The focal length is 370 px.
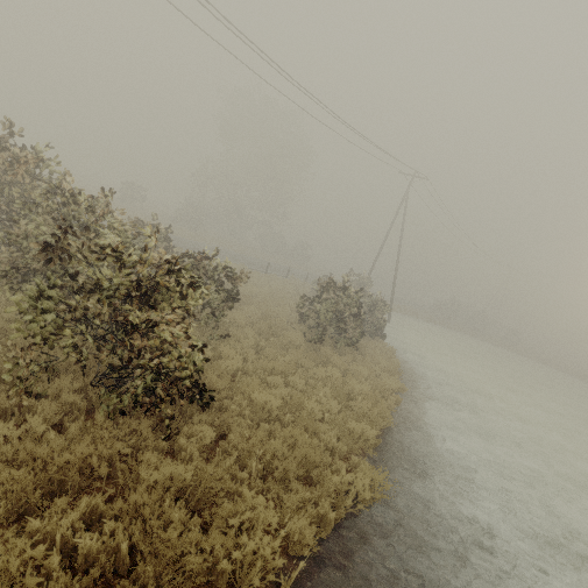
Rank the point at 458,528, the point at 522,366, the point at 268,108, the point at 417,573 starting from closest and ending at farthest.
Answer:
1. the point at 417,573
2. the point at 458,528
3. the point at 522,366
4. the point at 268,108

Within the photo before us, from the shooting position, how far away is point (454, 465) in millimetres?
9078

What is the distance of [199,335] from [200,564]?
23.1 ft

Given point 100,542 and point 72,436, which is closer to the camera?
point 100,542

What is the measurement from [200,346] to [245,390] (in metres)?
2.62

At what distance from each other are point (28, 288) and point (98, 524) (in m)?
3.09

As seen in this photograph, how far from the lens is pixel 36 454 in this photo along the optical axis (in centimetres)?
440

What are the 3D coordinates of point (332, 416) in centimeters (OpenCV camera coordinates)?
(90, 280, 837)

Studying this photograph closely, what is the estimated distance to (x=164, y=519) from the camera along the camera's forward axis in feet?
14.7

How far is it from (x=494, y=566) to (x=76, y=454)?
673 cm

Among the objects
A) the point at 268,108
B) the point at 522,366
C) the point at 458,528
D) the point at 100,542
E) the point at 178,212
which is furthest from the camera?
the point at 268,108

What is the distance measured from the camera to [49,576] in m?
3.52

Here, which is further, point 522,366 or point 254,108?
point 254,108

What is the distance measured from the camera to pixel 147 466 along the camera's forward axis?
4.86 m

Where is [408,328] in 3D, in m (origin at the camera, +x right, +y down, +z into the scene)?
(10.12, 3.11, 31.98)

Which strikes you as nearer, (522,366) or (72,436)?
(72,436)

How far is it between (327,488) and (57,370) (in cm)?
502

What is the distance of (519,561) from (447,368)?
15768 mm

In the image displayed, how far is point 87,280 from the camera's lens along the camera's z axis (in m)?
5.40

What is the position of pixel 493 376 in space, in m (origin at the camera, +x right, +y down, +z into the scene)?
(13.87, 5.76, 24.73)

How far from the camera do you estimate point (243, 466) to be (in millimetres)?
5968

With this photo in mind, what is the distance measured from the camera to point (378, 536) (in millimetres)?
5678
